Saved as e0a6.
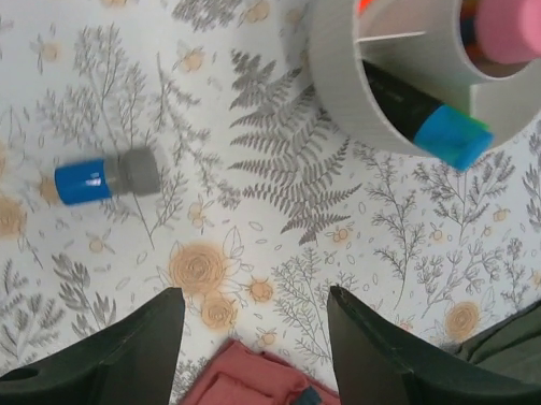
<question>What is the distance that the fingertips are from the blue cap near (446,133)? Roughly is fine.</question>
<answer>15 centimetres.</answer>
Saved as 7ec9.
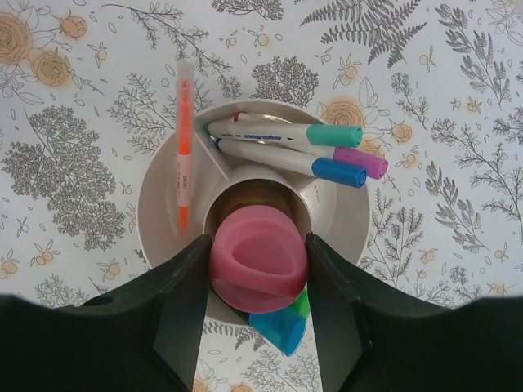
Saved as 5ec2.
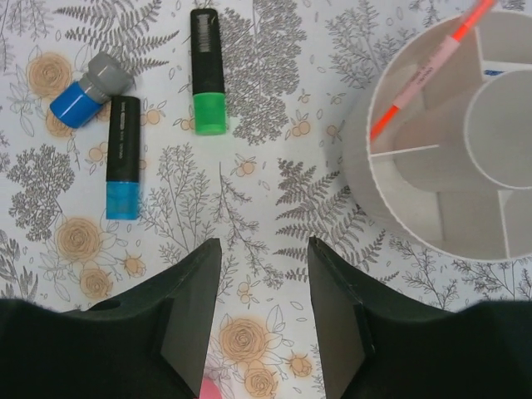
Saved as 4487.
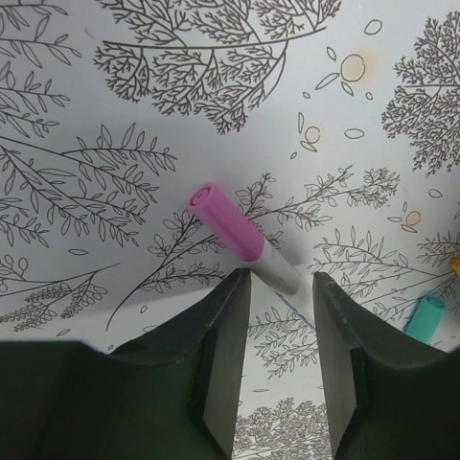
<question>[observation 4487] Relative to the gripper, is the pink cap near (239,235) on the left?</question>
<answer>Yes.</answer>
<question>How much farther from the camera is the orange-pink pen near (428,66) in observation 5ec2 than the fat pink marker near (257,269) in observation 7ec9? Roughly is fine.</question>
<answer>7 centimetres.</answer>
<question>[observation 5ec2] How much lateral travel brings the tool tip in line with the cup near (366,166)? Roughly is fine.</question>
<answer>Right by 6 centimetres.</answer>
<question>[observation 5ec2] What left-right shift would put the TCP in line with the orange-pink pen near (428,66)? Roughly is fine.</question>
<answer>Right by 10 centimetres.</answer>
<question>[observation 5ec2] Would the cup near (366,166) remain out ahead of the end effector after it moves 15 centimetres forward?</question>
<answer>No.</answer>
